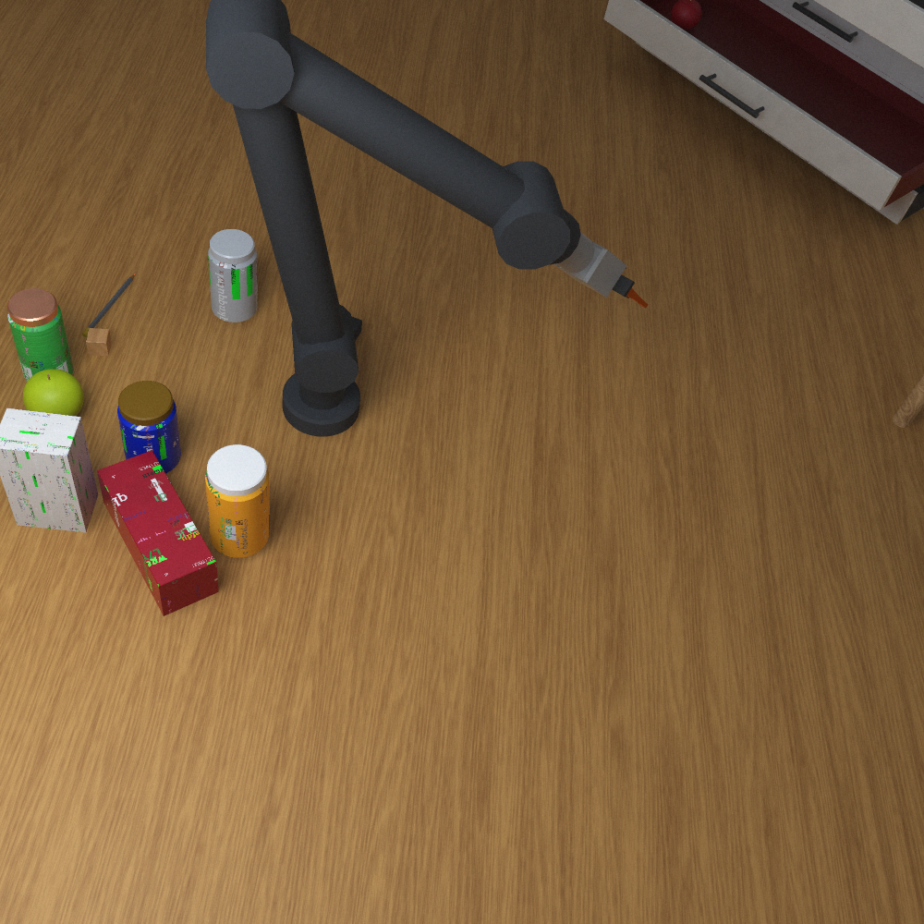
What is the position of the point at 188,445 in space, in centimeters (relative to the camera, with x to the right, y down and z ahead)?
(-37.7, -2.2, 141.5)

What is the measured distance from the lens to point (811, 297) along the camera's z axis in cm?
181.4

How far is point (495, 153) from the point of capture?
76.25 inches

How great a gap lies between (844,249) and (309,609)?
1246 millimetres

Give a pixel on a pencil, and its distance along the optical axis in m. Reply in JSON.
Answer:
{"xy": [108, 305], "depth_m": 1.543}

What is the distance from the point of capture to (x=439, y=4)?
2244 mm

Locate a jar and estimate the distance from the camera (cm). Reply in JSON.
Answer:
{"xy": [237, 501], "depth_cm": 121.4}

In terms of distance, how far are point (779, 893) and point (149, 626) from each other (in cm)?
79.6

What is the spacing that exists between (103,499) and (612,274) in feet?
2.337

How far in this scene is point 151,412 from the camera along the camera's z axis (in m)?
1.288

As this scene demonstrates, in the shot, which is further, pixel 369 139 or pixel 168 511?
pixel 168 511

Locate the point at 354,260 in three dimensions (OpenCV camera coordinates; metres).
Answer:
(-0.178, -0.335, 1.697)

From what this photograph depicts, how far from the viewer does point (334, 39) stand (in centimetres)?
209.6

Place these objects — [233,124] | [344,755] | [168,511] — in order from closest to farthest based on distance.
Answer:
[344,755] < [168,511] < [233,124]

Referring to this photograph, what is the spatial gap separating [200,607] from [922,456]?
3.673 ft

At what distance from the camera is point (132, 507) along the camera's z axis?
1.256m

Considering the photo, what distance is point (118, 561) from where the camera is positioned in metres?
1.289

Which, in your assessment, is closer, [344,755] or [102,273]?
[344,755]

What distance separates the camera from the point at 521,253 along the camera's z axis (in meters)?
1.168
